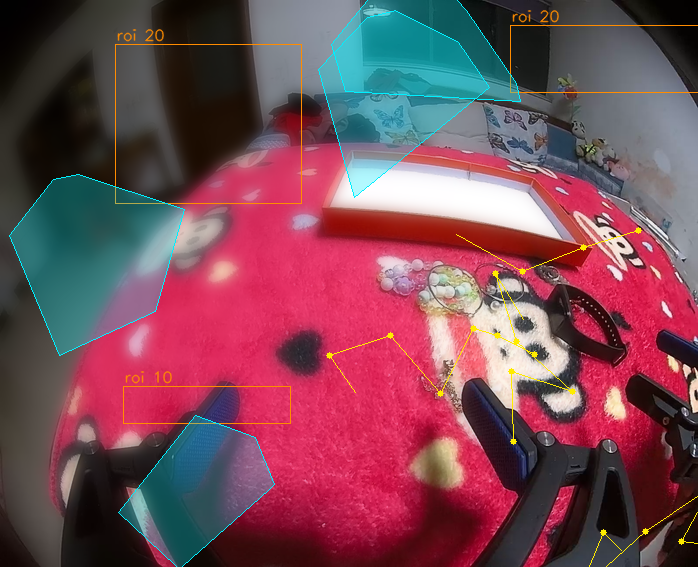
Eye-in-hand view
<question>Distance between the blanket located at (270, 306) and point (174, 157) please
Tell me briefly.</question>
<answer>Around 100.2in.</answer>
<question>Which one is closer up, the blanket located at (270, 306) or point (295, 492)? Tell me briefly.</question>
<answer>Point (295, 492), by the look of it.</answer>
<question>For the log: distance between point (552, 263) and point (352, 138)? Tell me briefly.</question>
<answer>Roughly 54.3in.</answer>
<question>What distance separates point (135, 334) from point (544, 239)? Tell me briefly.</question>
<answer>The distance is about 15.6in.</answer>
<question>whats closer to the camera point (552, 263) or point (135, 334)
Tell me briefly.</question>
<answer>Point (135, 334) sits closer.</answer>
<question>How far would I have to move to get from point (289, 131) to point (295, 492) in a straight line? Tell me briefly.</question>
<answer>My estimate is 58.2in.</answer>
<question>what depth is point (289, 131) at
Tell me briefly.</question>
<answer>I'd say 46.0in.</answer>
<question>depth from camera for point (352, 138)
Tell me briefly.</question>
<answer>It's about 50.4in away.</answer>
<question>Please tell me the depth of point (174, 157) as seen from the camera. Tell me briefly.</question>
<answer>Somewhere near 69.4in.</answer>
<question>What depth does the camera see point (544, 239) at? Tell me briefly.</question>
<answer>Maybe 8.2in.</answer>
